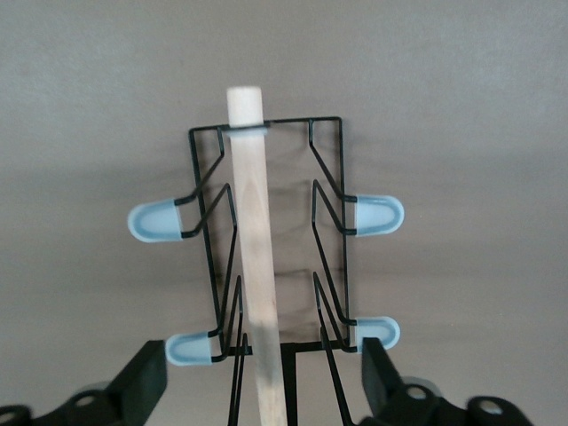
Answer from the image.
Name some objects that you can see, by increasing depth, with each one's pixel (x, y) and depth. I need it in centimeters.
wooden dowel: [245, 108]; 12.8 cm
black wire rack: [233, 342]; 35.4 cm

